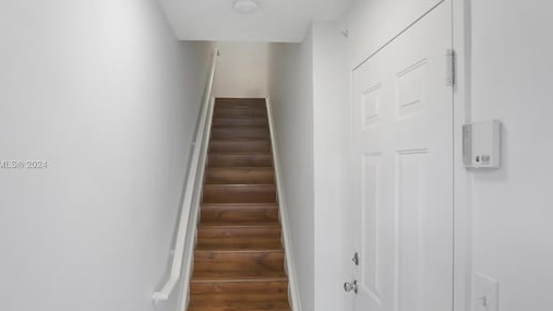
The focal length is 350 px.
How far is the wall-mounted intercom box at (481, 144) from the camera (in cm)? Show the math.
Opposite edges: (481, 120), (481, 168)
Physical size ≈ 11.0 cm
Apparent size = 168 - 120 = 48 px
Distance = focal length × physical size / apparent size = 350 × 11.0 / 48 = 80.2 cm
